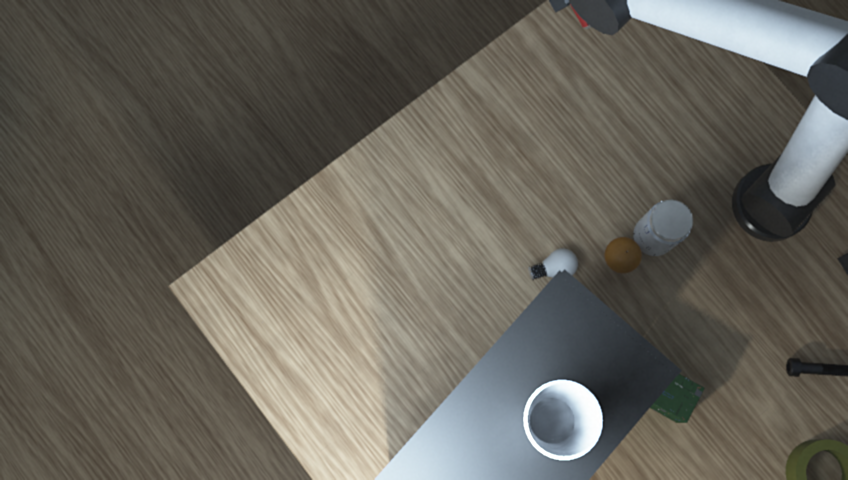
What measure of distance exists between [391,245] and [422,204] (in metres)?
0.089

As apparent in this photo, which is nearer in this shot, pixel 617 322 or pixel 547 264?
pixel 617 322

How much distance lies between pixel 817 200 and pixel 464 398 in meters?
0.778

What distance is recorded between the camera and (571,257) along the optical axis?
5.501 feet

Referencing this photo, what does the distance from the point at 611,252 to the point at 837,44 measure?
56.9cm

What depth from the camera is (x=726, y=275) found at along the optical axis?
171.8cm

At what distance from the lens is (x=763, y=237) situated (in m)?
1.705

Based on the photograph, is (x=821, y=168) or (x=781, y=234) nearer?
(x=821, y=168)

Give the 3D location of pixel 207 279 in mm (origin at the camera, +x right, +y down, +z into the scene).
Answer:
(-369, 67, 1720)

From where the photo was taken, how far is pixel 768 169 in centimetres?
164.8

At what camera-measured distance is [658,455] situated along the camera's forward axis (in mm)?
1662

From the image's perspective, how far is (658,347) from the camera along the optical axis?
1.695m

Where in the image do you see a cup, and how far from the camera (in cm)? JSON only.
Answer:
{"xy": [563, 420], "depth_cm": 115.6}

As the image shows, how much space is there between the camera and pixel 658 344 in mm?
1696

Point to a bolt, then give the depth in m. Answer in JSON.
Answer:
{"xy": [814, 368], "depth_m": 1.662}

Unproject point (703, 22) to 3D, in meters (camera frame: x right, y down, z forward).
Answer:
(0.361, -0.281, 1.303)

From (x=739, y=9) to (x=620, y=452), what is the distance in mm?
753

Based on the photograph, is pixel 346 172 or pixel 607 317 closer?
pixel 607 317

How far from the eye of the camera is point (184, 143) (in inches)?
101.74
